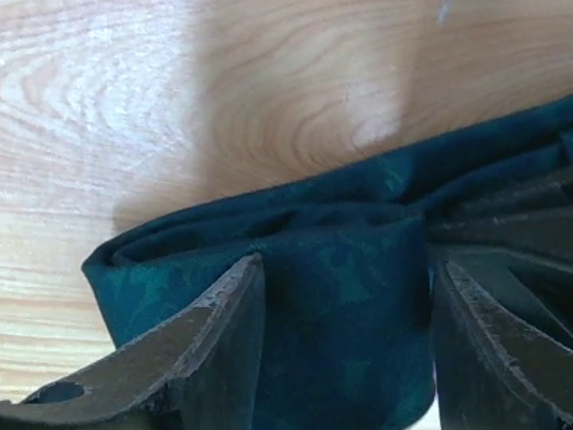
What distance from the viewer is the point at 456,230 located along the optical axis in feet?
0.52

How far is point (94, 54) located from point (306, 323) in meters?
0.09

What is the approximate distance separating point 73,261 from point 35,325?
2.4 cm

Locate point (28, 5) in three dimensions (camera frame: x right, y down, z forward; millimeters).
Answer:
(-63, -52, 161)

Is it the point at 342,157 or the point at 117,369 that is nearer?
the point at 117,369

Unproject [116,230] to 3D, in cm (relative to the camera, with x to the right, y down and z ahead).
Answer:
(-4.7, 0.4, 18.4)

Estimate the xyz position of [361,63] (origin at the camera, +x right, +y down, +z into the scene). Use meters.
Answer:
(0.021, -0.041, 0.170)

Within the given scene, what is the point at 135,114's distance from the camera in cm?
17.2

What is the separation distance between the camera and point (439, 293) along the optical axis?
0.13m

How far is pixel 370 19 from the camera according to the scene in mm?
166

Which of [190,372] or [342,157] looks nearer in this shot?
[190,372]

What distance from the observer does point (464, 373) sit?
4.04 inches

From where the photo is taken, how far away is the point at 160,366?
0.09 m

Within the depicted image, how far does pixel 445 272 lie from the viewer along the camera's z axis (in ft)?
0.43

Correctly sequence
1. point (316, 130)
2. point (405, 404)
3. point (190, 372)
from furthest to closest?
1. point (316, 130)
2. point (405, 404)
3. point (190, 372)

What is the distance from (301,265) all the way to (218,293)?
3.0cm

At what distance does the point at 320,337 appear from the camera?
144 mm

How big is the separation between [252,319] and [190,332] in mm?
25

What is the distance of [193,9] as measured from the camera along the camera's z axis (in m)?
0.16

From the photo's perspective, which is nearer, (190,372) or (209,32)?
(190,372)

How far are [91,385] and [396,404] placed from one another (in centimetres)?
8.7

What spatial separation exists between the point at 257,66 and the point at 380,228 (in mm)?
58

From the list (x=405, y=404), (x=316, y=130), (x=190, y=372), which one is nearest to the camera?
(x=190, y=372)
